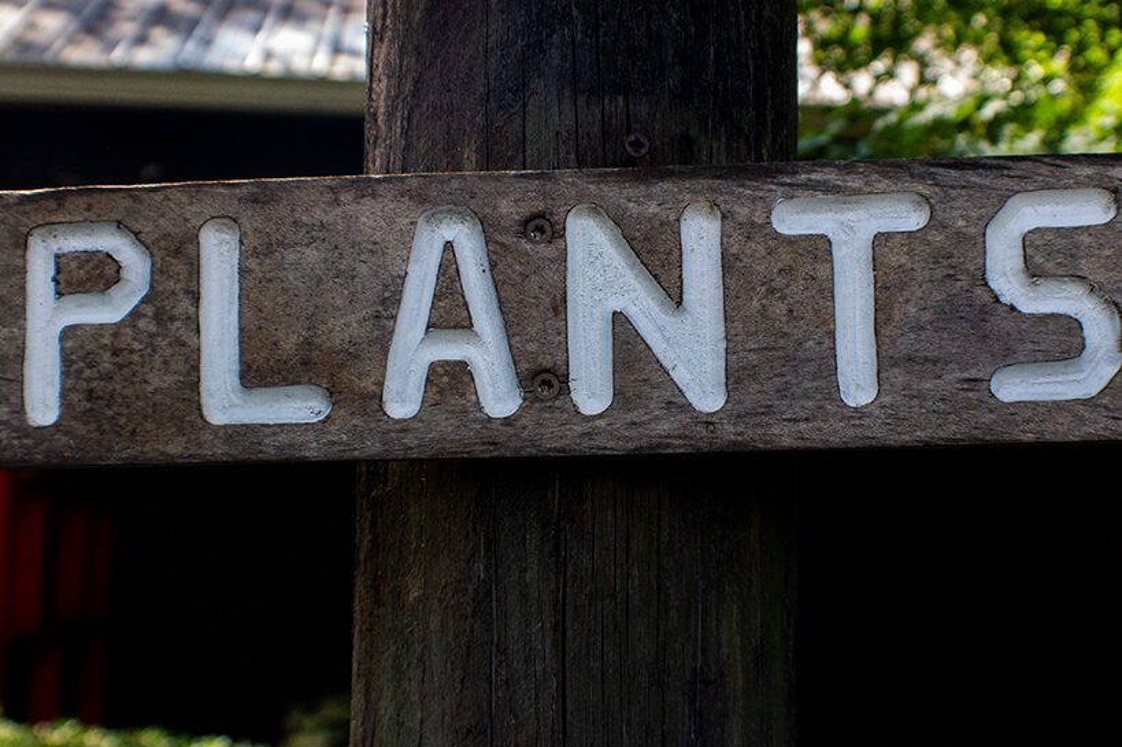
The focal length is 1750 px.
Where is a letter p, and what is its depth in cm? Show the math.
Position in the image: (73, 303)
Edge pixels: (28, 421), (108, 222)
Span in the image = √((108 − 28)² + (421 − 222)²) = 214 px
True span ≈ 7.0 cm
Depth = focal length × true span ÷ span in the image = 1750 × 7.0 ÷ 214 = 57.2 cm
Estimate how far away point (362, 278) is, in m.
0.562
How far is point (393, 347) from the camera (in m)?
0.559
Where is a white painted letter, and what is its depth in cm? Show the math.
Position in the image: (854, 273)
Edge pixels: (851, 199), (856, 405)
Span in the image = √((856 − 851)² + (405 − 199)²) = 206 px
True span ≈ 6.5 cm
Depth = focal length × true span ÷ span in the image = 1750 × 6.5 ÷ 206 = 55.2 cm
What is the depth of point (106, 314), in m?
0.569
